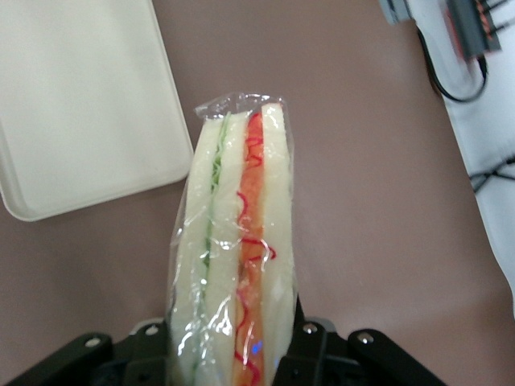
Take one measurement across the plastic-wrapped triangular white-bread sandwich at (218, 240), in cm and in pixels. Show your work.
Real size ~ 5.1 cm
Edges: (177, 240), (291, 240)
Size in pixels = 291 - 177 = 114 px
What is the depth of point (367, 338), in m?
0.100
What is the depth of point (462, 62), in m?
0.451
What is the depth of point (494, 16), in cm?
44.6
